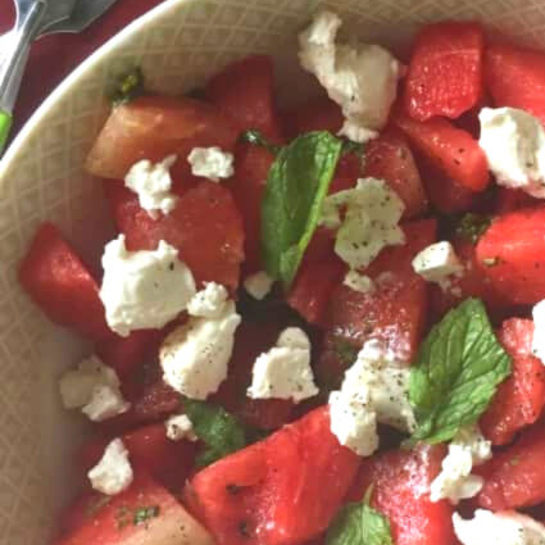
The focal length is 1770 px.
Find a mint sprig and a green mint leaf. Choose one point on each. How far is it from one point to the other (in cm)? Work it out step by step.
Mint sprig: pixel (455, 372), depth ≈ 41.9 cm
Green mint leaf: pixel (295, 200), depth ≈ 41.1 cm
Offset across the image ≈ 5.5 cm
Depth offset = 41.9 − 41.1 = 0.8 cm
Distance = √(offset across the image² + depth offset²) = √(5.5² + 0.8²) = 5.6 cm
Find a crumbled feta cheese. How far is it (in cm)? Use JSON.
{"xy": [350, 76], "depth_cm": 41.4}
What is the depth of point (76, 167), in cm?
40.9
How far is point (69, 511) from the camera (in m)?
0.423
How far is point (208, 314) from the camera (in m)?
0.413
